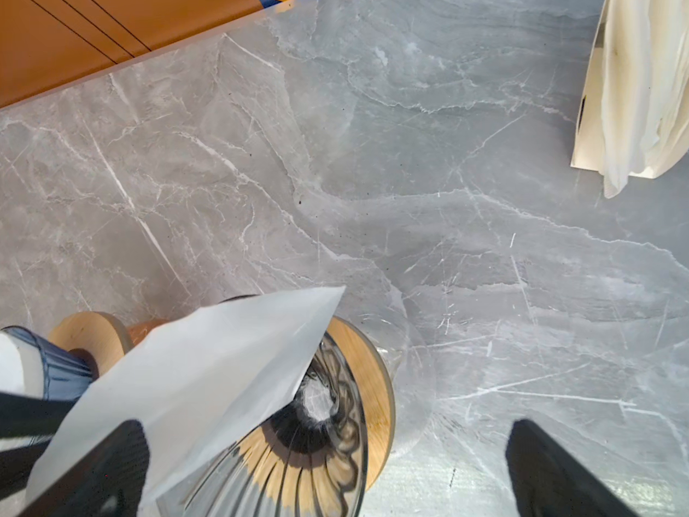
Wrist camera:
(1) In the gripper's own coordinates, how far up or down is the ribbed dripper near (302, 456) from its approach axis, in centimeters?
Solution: down by 10.7
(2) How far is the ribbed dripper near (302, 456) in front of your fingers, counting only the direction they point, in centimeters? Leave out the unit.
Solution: 6.6
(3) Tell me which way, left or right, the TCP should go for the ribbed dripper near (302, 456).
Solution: left
